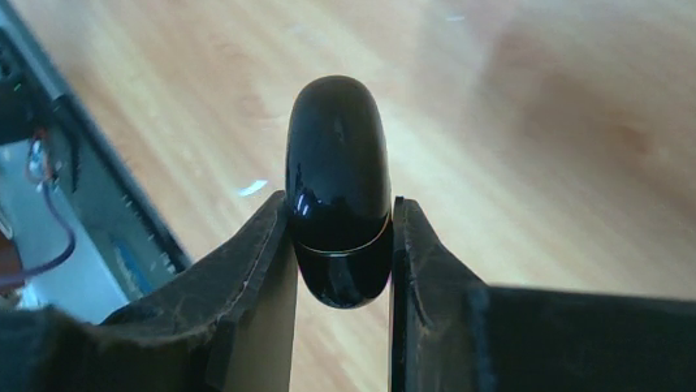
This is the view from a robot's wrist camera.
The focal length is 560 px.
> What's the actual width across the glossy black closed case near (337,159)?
22 mm
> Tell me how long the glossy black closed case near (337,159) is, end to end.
I'd say 53 mm.
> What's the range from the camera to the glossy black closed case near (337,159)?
116 mm, roughly.
